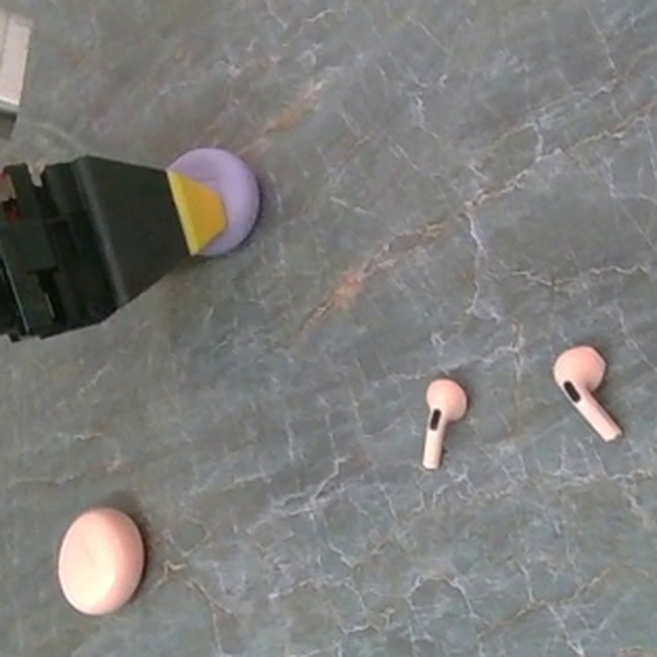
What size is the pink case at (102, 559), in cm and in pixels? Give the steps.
True span ≈ 4.9 cm
Edge pixels: (102, 507), (102, 614)
Span in pixels = 614 − 507 = 107 px
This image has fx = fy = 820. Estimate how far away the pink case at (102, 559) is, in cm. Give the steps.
Depth = focal length × true span / span in pixels = 820 × 4.9 / 107 = 37.6 cm
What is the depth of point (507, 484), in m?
0.284
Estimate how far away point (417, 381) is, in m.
0.314
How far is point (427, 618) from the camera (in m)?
0.292
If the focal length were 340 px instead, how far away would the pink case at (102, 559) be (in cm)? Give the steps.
Depth = focal length × true span / span in pixels = 340 × 4.9 / 107 = 15.6 cm
